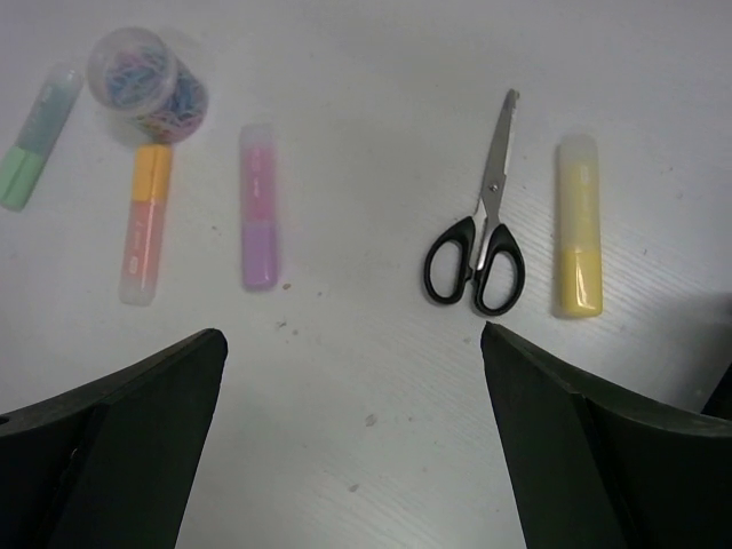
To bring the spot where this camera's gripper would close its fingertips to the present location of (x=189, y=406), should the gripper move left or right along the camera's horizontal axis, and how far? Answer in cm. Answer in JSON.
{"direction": "left", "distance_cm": 4.3}

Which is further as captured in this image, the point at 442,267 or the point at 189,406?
the point at 442,267

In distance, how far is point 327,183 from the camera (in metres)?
0.322

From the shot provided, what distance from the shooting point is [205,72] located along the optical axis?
343 millimetres

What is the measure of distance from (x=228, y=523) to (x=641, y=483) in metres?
0.308

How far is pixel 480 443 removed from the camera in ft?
0.958

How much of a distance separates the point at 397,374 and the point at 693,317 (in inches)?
7.60

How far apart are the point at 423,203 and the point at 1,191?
1.032 ft

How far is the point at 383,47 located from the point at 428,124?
0.068m

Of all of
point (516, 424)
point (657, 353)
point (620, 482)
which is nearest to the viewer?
point (620, 482)

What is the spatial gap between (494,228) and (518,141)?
65mm

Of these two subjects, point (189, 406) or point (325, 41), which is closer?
point (189, 406)

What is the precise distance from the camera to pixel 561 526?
9.1cm

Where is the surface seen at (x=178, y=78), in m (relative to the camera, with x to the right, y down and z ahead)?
(-0.128, -0.135, 0.303)

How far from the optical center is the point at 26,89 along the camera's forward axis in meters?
0.360

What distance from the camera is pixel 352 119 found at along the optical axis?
32.5 cm

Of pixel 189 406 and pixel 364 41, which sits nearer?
pixel 189 406

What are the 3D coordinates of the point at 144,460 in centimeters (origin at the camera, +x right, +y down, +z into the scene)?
(-4.8, 4.0, 9.7)

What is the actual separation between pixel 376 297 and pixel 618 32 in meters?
0.249

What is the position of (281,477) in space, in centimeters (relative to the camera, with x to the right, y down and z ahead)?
(-5.8, 13.5, 30.4)

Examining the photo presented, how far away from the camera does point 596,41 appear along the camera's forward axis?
311mm

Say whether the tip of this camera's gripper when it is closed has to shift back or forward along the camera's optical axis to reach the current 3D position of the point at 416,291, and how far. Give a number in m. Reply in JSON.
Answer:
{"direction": "forward", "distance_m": 0.158}

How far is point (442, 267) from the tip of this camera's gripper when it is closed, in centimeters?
16.8

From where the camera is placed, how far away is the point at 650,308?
289 mm

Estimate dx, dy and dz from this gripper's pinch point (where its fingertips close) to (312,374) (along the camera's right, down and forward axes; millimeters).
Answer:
(-33, 47, 160)

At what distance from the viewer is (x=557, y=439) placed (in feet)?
0.302

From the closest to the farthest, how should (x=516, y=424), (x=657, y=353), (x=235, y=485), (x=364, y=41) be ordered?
(x=516, y=424)
(x=657, y=353)
(x=235, y=485)
(x=364, y=41)
